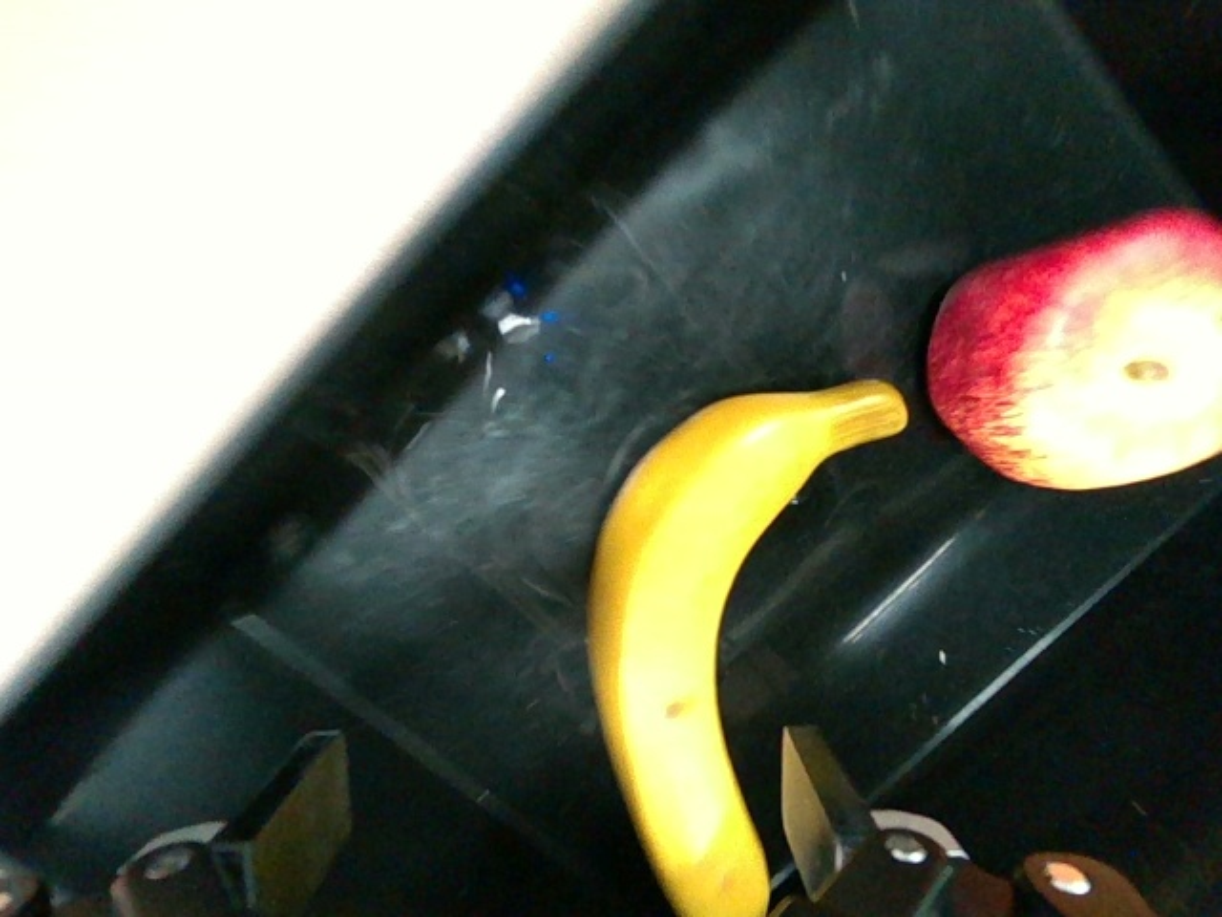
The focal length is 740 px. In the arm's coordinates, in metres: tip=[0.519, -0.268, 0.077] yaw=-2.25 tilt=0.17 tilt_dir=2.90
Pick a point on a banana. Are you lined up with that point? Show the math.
Banana: pixel (701, 497)
Where the gripper would land: (567, 600)
Gap right in the image ~ 0.038 m
Gap up in the image ~ 0.042 m
Image right, in the arm's axes = (cos(yaw), sin(yaw)) = (cos(-2.25), sin(-2.25)) = (-0.628, -0.778)
Image up, in the arm's axes = (-sin(yaw), cos(yaw)) = (0.778, -0.628)
Move = gap right * image right + gap up * image up = 0.038 * (-0.628, -0.778) + 0.042 * (0.778, -0.628) = (0.009, -0.056) m
New position = tip + move = (0.519, -0.268) + (0.009, -0.056) = (0.528, -0.324) m
Distance to move = sqrt(0.009**2 + (-0.056)**2) = 0.057 m
Lined up (within 0.02 m)? 0.057 >= 0.02, so no
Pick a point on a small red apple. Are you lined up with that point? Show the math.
Small red apple: pixel (1075, 352)
Where the gripper would land: (567, 600)
Gap right in the image ~ 0.118 m
Gap up in the image ~ 0.083 m
Image right, in the arm's axes = (cos(yaw), sin(yaw)) = (cos(-2.25), sin(-2.25)) = (-0.628, -0.778)
Image up, in the arm's axes = (-sin(yaw), cos(yaw)) = (0.778, -0.628)
Move = gap right * image right + gap up * image up = 0.118 * (-0.628, -0.778) + 0.083 * (0.778, -0.628) = (-0.010, -0.144) m
New position = tip + move = (0.519, -0.268) + (-0.010, -0.144) = (0.509, -0.412) m
Distance to move = sqrt((-0.010)**2 + (-0.144)**2) = 0.144 m
Lined up (within 0.02 m)? 0.144 >= 0.02, so no
